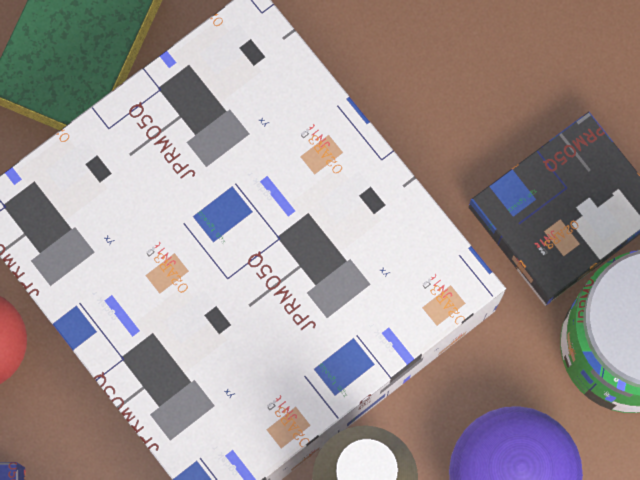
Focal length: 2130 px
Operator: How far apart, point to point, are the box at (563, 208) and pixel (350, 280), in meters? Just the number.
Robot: 0.15
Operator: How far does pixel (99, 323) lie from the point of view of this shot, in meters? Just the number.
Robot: 1.16
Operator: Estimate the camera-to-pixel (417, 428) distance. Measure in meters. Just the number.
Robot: 1.23
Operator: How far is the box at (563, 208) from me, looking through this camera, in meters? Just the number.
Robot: 1.23
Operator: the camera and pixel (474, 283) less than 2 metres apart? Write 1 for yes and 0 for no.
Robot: 1
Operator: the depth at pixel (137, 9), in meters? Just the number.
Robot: 1.25
